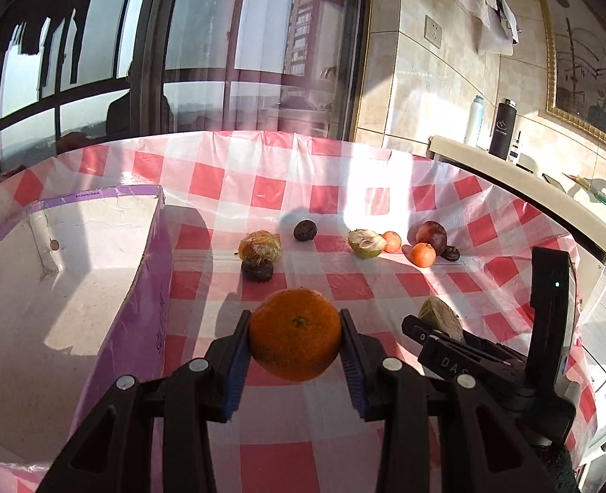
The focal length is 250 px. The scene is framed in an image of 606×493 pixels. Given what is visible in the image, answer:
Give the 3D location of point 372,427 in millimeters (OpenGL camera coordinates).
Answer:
(60, -152, -169)

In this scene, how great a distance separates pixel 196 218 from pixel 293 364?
37.0 cm

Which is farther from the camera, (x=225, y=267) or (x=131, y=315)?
(x=225, y=267)

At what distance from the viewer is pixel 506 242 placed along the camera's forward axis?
1.177 feet

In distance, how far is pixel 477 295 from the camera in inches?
13.61

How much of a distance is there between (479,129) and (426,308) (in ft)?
2.353

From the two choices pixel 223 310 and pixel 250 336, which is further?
pixel 223 310

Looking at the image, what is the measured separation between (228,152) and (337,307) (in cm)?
29.2

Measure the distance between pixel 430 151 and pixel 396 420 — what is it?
2.675 ft

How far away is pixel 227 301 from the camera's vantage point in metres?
0.282

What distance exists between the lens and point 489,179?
527 millimetres

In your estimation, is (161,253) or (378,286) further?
(378,286)

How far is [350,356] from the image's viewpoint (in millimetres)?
87

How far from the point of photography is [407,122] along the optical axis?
596 millimetres

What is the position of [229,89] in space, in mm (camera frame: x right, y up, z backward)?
(-196, 428, -577)

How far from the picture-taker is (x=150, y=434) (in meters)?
0.053

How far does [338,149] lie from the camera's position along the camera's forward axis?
1.419 feet
